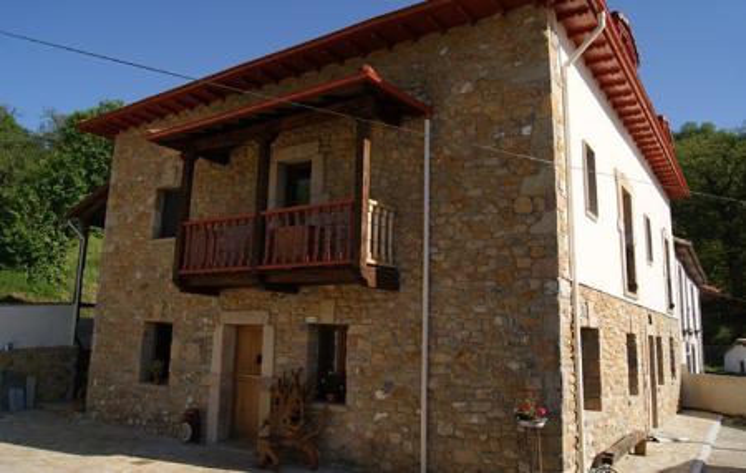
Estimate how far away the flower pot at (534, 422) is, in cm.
598.2
